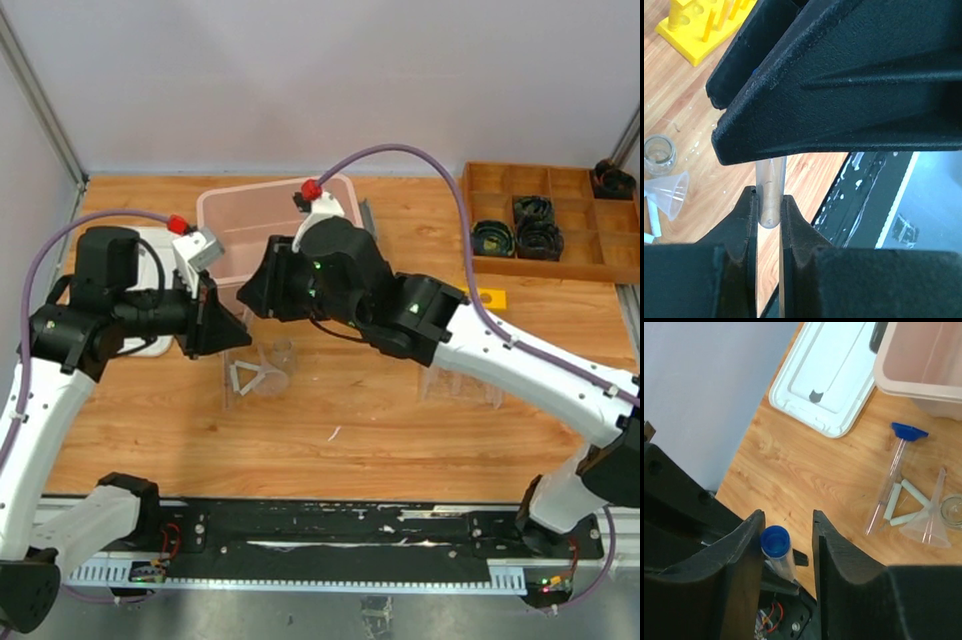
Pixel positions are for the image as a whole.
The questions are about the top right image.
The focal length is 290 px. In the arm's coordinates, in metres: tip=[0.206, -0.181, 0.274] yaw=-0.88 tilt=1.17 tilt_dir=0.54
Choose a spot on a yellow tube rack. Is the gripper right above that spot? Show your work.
Yellow tube rack: pixel (701, 26)
Where the gripper would land: (704, 223)
Offset right in the image ~ -0.033 m
Offset up in the image ~ 0.289 m
Image right, in the arm's axes = (cos(yaw), sin(yaw)) = (cos(-0.88), sin(-0.88)) = (0.637, -0.771)
Image up, in the arm's axes = (-sin(yaw), cos(yaw)) = (0.771, 0.637)
Move = offset right * image right + offset up * image up = -0.033 * (0.637, -0.771) + 0.289 * (0.771, 0.637) = (0.202, 0.210) m
New position = tip + move = (0.206, -0.181) + (0.202, 0.210) = (0.408, 0.029) m
Distance to move = sqrt(0.202**2 + 0.210**2) = 0.291 m
Lined up (within 0.02 m)? 0.291 >= 0.02, so no
